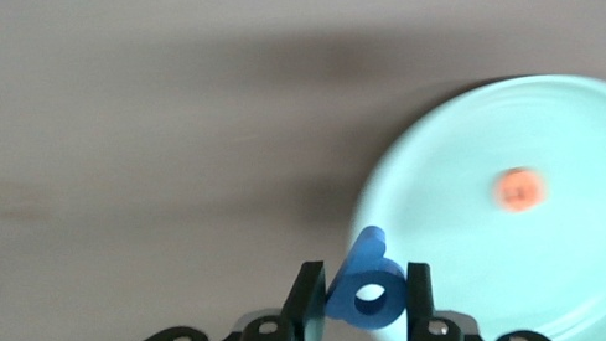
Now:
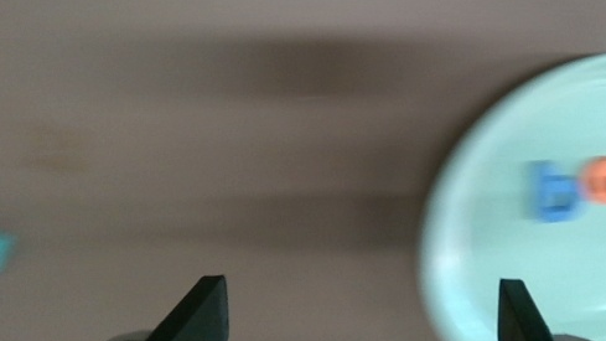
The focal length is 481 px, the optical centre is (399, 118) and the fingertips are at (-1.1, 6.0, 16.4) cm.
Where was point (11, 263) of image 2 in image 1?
out of view
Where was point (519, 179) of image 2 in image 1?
[440, 187]
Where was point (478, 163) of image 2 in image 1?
[401, 172]
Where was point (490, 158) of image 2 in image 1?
[410, 171]
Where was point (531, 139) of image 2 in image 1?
[450, 152]
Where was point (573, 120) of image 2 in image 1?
[484, 137]
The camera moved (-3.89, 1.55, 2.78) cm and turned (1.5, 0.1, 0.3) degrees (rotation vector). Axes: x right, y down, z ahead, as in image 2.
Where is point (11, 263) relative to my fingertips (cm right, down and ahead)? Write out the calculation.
Match in image 1: out of view, so can't triangulate
Depth ≈ 24.6 cm
Right of the camera ≈ -20.1 cm
Down from the camera ≈ 7.5 cm
From the fingertips = (right, down, depth) - fingertips = (-20.1, 7.5, 24.6) - (-1.1, 6.0, 16.4) = (-19.0, 1.5, 8.2) cm
Is that point where the fingertips would close? no
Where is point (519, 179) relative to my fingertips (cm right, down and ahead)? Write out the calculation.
Match in image 1: (440, 187)
Lens distortion: small
Corrected for the turn = (440, 187) rotated by (-1.5, -0.1, -0.3) degrees = (440, 200)
Disparity in x = 440 - 519 = -79 px
Pixels from centre = 440 - 399 = 41 px
Depth = (focal length × move right - pixels from centre × move ahead) / disparity = (481 × (-3.89) - 41 × 2.78) / (-79) = (-1871.09 - 113.98) / (-79) = -1985.07 / (-79) = 25.1 cm
Right of the camera = (x - centre x) × depth / focal length = (519 - 399) × 25.1 / 481 = 6.3 cm
Down from the camera = (y - centre y) × depth / focal length = (179 - 118) × 25.1 / 481 = 3.2 cm
From the fingertips = (right, down, depth) - fingertips = (6.3, 3.2, 25.1) - (-1.1, 6.0, 16.4) = (7.4, -2.8, 8.7) cm
Is that point where the fingertips would close? no
